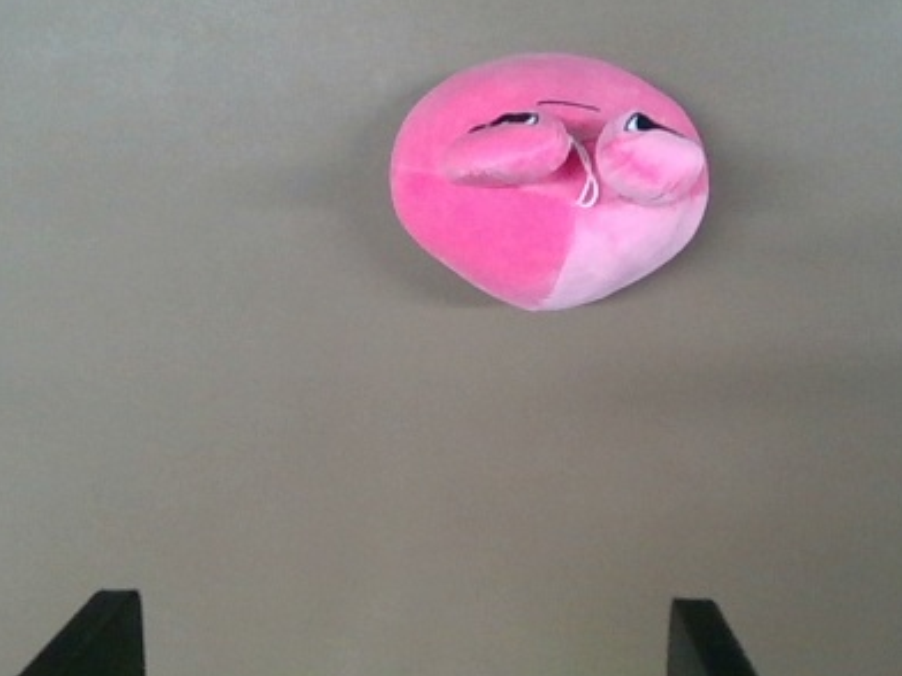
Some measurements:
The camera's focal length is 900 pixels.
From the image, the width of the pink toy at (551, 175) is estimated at 6.6 inches.
